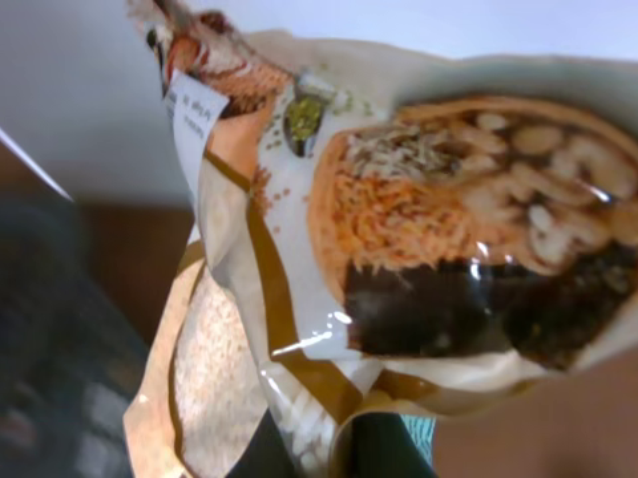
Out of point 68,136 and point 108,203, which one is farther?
point 108,203

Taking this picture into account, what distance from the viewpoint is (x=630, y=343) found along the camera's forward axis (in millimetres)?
470

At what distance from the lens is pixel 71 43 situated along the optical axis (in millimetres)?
499

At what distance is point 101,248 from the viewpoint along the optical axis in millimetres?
659

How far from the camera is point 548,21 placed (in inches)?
15.40

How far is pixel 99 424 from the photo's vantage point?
0.35 meters

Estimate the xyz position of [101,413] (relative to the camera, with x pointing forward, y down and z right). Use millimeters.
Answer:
(359, 144, -178)

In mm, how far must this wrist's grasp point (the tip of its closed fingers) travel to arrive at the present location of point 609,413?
477

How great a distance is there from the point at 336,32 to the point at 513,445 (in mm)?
458

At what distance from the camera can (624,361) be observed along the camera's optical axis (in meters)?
0.46

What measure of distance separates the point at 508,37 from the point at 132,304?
0.55 meters

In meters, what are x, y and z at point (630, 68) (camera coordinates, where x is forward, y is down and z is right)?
(0.409, -0.169, 0.308)

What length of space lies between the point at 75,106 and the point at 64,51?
85mm

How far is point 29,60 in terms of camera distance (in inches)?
20.76

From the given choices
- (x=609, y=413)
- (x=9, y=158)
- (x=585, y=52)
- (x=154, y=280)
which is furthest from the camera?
(x=9, y=158)

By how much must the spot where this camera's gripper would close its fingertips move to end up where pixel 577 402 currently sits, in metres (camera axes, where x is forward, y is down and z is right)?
(0.349, 0.141, 0.273)

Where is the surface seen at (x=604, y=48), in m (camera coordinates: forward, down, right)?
(0.402, -0.184, 0.276)

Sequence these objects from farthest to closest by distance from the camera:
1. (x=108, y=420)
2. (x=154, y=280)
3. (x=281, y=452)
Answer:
(x=154, y=280)
(x=108, y=420)
(x=281, y=452)

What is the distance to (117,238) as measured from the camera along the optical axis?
667 millimetres

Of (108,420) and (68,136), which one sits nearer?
(108,420)

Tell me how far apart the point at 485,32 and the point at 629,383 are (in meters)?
0.40

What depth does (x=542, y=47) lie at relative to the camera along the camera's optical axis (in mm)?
408

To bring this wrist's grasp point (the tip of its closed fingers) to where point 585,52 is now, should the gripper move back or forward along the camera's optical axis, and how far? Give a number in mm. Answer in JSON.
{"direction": "forward", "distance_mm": 310}

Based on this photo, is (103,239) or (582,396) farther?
(103,239)

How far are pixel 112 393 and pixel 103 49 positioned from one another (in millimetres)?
378

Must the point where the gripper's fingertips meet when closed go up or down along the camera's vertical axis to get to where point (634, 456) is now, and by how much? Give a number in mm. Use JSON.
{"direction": "down", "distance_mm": 181}

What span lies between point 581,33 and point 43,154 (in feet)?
2.36
